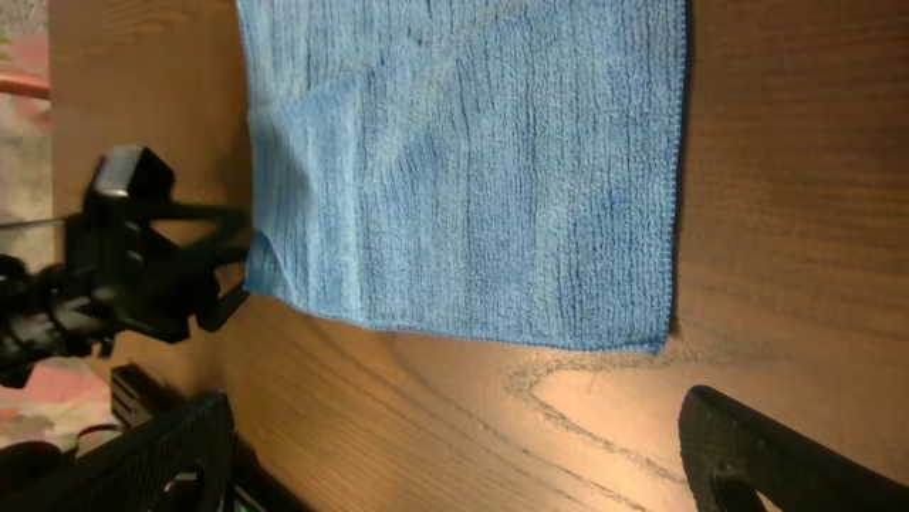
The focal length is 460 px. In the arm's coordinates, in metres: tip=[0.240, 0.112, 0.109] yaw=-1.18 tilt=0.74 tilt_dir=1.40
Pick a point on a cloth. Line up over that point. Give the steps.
Cloth: at (465, 121)
Going straight down, the gripper lands at: (629, 325)
Offset right in the image ~ -0.085 m
Offset up in the image ~ 0.093 m
Image right, in the arm's axes = (cos(yaw), sin(yaw)) = (cos(-1.18), sin(-1.18)) = (0.381, -0.925)
Image up, in the arm's axes = (-sin(yaw), cos(yaw)) = (0.925, 0.381)
Move = offset right * image right + offset up * image up = -0.085 * (0.381, -0.925) + 0.093 * (0.925, 0.381) = (0.054, 0.114) m
Target = tip + move = (0.240, 0.112) + (0.054, 0.114) = (0.294, 0.226) m
Length of the move = sqrt(0.054**2 + 0.114**2) = 0.126 m
Lined up already (within 0.02 m)? 0.126 >= 0.02, so no
